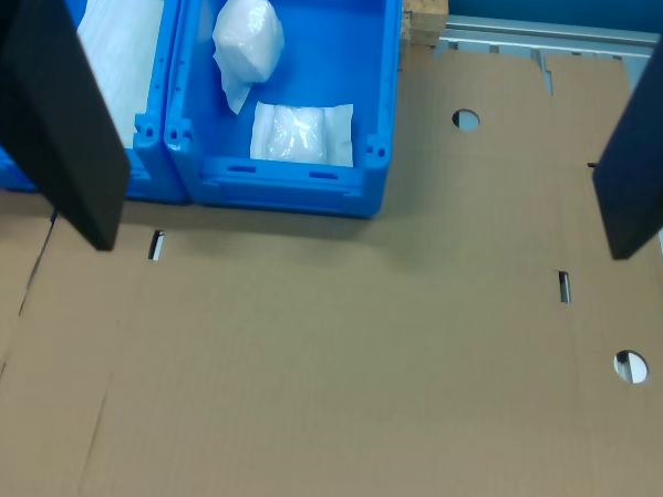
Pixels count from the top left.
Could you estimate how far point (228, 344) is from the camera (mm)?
488 mm.
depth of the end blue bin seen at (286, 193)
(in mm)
507 mm.
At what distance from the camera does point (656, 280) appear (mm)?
533 mm.
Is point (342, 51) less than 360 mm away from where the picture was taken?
No.
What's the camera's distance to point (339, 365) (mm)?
484 mm.
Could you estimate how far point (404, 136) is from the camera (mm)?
596 mm.
